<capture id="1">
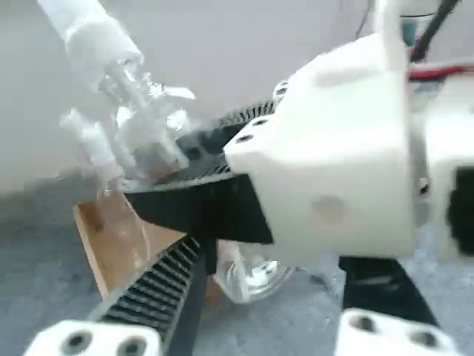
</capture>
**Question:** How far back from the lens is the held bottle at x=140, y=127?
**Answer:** 12.2 cm

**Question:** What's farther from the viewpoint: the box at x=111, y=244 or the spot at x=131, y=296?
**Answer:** The box at x=111, y=244

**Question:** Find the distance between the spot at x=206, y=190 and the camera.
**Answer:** 10.1 cm

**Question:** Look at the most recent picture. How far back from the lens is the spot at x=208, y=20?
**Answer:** 47.3 cm

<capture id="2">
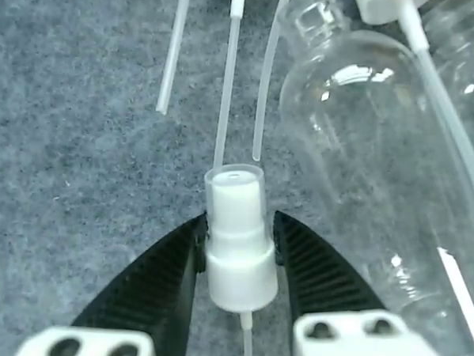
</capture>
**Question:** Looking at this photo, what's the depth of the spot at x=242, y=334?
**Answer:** 14.0 cm

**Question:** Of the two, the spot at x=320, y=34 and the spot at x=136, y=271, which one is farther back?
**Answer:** The spot at x=320, y=34

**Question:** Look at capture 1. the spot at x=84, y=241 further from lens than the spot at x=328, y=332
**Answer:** Yes

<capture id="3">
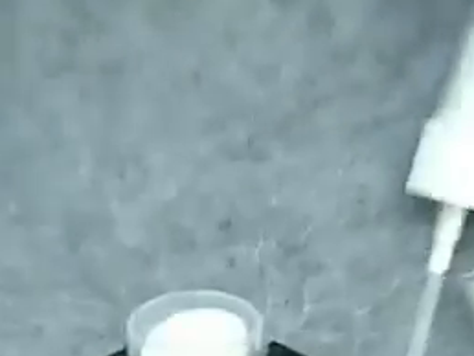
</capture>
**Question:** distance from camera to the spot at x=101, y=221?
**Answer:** 22.1 cm

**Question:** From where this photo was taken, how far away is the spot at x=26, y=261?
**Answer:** 22.4 cm

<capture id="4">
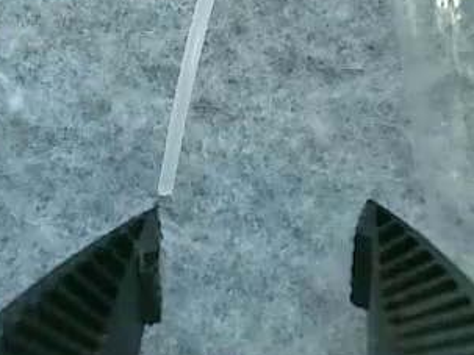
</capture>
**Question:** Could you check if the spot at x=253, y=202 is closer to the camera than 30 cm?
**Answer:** Yes

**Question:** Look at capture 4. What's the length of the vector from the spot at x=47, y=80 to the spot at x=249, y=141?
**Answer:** 4.2 cm

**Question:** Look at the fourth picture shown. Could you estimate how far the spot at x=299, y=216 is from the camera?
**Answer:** 13.6 cm

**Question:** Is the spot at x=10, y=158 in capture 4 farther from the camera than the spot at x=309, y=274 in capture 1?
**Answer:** No

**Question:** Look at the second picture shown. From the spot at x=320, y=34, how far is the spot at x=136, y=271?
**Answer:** 9.9 cm

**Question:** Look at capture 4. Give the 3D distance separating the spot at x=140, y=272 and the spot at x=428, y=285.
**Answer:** 4.4 cm

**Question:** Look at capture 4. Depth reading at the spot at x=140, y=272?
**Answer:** 11.2 cm

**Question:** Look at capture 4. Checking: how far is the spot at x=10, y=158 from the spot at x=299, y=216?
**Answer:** 5.8 cm

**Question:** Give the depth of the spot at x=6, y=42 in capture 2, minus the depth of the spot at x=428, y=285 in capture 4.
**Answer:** 3.1 cm

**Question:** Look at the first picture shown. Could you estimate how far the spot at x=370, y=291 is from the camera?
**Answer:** 8.6 cm

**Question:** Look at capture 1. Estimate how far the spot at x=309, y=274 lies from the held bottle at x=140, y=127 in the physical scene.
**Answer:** 23.0 cm

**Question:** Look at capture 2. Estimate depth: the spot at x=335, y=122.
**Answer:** 12.8 cm

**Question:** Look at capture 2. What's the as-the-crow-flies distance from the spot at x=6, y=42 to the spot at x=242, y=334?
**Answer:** 14.7 cm

